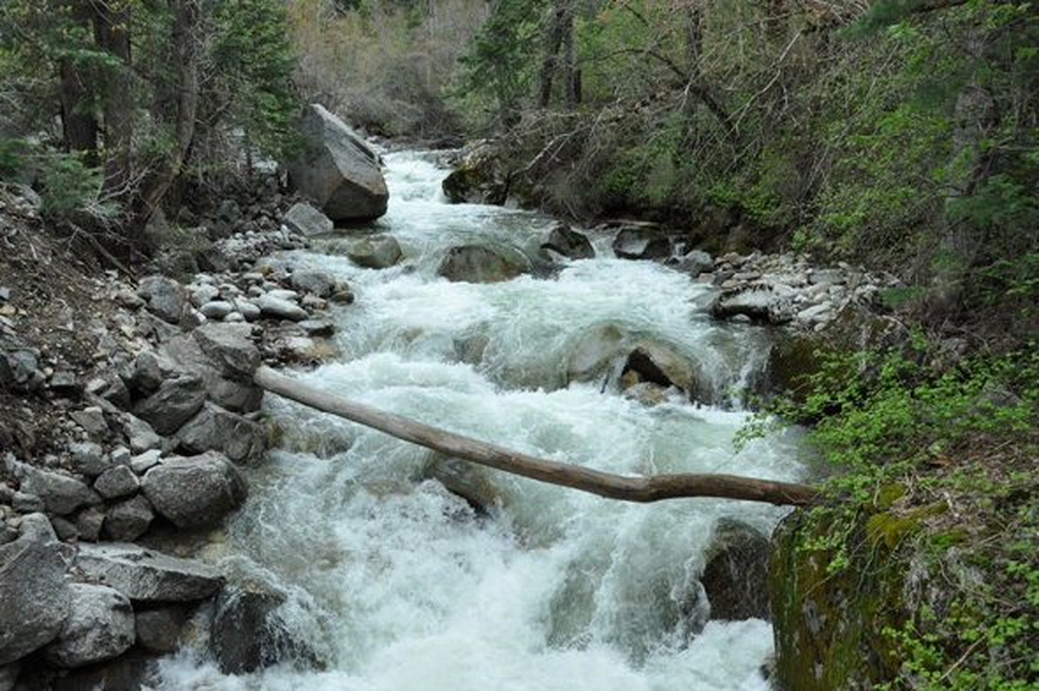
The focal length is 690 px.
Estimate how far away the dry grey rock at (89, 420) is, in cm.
540.2
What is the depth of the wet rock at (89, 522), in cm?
494.1
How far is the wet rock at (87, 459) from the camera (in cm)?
514.5
